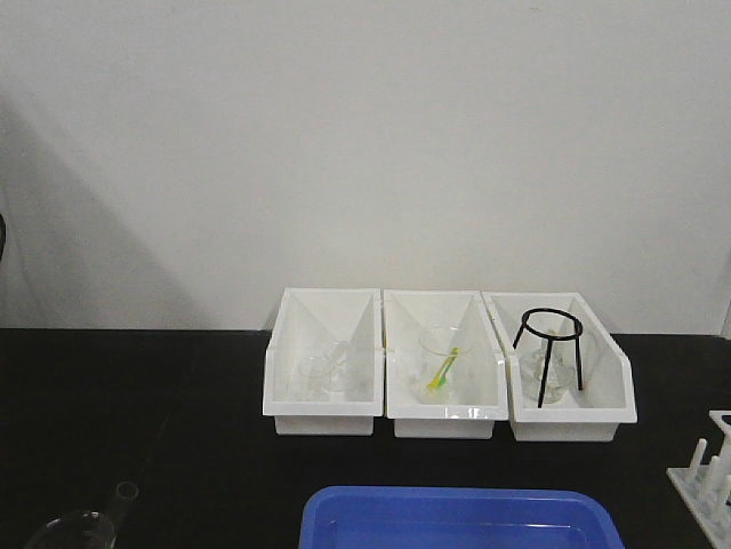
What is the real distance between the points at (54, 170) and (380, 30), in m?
0.553
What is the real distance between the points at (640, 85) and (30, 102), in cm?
90.8
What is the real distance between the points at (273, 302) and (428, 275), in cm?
27.3
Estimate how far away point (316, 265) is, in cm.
95.2
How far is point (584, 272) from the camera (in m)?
0.959
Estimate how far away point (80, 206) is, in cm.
91.5
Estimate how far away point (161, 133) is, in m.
0.870
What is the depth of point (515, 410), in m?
0.717
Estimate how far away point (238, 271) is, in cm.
95.6
